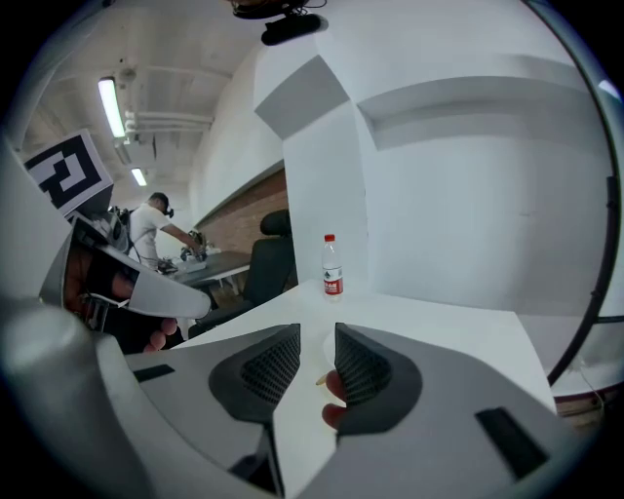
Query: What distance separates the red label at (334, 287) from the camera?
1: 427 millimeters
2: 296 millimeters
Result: 1
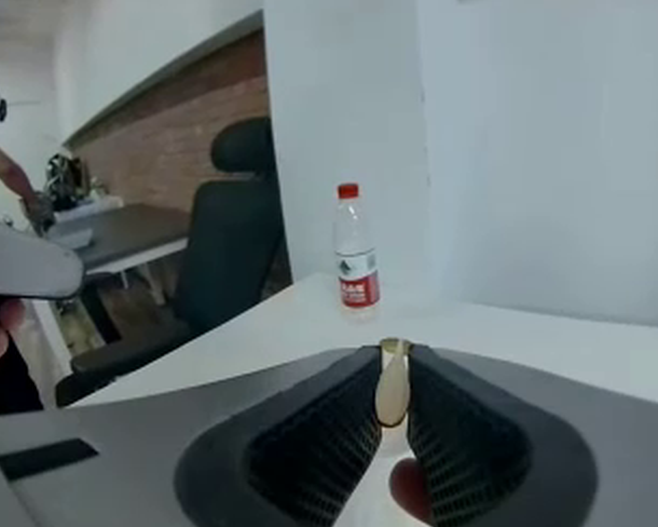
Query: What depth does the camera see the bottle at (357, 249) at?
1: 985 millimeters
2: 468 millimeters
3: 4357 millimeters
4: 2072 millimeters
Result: 2
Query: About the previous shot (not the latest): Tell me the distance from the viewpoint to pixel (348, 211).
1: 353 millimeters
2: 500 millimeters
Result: 2
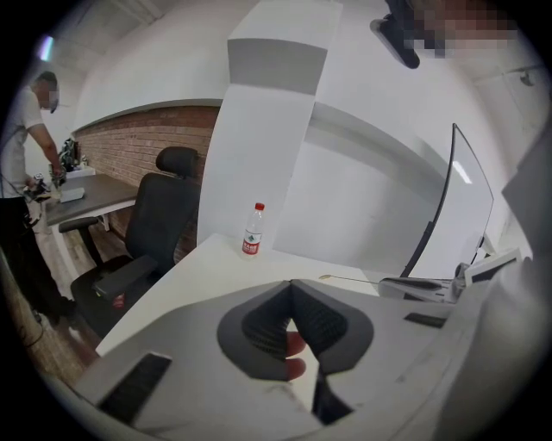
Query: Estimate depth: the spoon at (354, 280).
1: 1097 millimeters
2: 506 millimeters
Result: 2
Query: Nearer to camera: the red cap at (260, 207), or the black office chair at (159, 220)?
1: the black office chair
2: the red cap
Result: 2
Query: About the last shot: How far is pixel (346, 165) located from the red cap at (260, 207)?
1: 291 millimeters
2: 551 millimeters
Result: 2
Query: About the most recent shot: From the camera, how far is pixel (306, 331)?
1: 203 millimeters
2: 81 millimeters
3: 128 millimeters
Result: 2
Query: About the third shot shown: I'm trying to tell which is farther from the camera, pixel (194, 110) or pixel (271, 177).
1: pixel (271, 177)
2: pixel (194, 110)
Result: 2
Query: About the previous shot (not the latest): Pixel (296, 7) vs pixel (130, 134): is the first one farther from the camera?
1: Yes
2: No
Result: 2
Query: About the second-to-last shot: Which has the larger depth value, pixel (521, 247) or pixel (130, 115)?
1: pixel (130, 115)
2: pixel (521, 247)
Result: 1
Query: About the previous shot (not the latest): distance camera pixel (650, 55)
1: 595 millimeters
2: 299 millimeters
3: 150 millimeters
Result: 2
